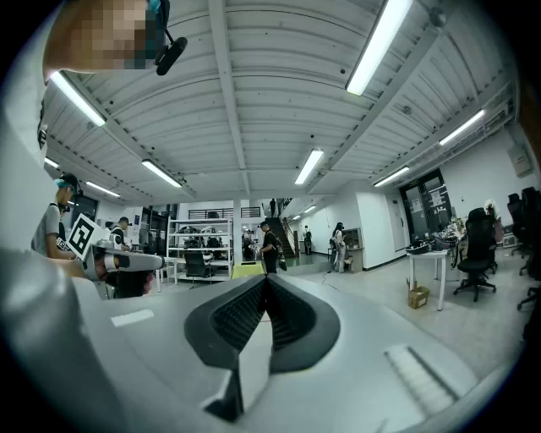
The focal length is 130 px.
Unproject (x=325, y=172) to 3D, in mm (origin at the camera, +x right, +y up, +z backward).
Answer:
(1356, 1009, -2868)

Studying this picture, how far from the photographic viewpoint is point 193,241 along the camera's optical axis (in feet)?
12.141

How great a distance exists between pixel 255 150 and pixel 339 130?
65.07 inches

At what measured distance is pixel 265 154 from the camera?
259.3cm

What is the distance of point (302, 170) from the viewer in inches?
99.29

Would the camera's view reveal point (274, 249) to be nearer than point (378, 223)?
Yes

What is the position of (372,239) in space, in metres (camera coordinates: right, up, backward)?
(3.224, -0.808, -3.317)

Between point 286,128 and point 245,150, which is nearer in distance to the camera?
point 286,128

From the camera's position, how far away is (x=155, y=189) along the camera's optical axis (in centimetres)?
359.9

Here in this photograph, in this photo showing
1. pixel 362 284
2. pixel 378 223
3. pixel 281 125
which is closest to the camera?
pixel 281 125

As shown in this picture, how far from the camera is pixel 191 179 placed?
3.330 m

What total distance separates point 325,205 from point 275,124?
4.441m

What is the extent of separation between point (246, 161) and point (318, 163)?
176.8cm

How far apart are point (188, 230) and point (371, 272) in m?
5.593

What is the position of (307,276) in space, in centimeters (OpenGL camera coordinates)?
(120.5, -195.6, -370.0)

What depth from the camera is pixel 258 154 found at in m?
2.579

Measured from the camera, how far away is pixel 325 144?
2304mm

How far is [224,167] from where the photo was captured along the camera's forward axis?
2.906 m

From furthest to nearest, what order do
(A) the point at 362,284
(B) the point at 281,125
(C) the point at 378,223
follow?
(C) the point at 378,223
(A) the point at 362,284
(B) the point at 281,125

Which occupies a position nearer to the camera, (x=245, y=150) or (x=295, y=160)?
(x=245, y=150)

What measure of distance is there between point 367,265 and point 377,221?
4.783ft

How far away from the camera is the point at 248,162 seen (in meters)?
2.842

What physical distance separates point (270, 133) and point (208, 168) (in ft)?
5.787
